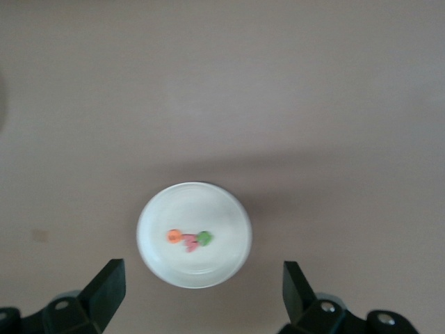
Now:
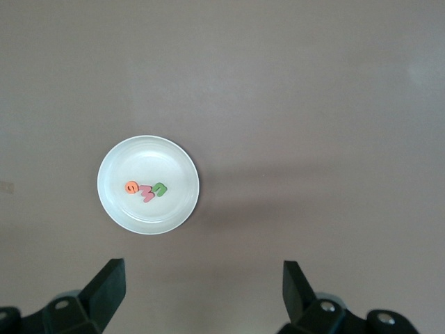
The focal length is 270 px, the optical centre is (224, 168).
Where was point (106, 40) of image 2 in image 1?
[143, 78]
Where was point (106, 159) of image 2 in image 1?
[146, 209]
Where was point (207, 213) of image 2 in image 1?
[256, 261]
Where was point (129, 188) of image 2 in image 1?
[171, 237]
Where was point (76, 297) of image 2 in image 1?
on the gripper
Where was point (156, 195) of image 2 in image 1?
[201, 245]
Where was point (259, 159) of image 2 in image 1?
[313, 202]
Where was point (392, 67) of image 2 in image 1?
out of view
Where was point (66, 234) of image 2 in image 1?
hidden
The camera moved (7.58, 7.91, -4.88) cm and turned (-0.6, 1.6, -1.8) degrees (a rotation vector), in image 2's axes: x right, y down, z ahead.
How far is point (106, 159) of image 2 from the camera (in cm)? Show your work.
Same point in image 1: (146, 209)
Lens distortion: small
Without the rotation = (146, 209) rotated by (0.6, -1.6, 1.8) degrees = (137, 204)
Disparity in y = 204 − 159 = 45 px
Pixels from centre = 204 − 168 = 36 px
Depth = (focal length × move down − pixels from centre × move ahead) ÷ disparity = (270 × 7.91 − 36 × (-4.88)) ÷ 45 = (2135.7 − (-175.68)) ÷ 45 = 2311.38 ÷ 45 = 51.4 cm
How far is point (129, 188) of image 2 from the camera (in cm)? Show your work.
Same point in image 1: (171, 237)
Lens distortion: small
Without the rotation = (171, 237) rotated by (0.6, -1.6, 1.8) degrees = (161, 233)
Disparity in y = 233 − 188 = 45 px
Pixels from centre = 233 − 168 = 65 px
Depth = (focal length × move down − pixels from centre × move ahead) ÷ disparity = (270 × 7.91 − 65 × (-4.88)) ÷ 45 = (2135.7 − (-317.2)) ÷ 45 = 2452.9 ÷ 45 = 54.5 cm
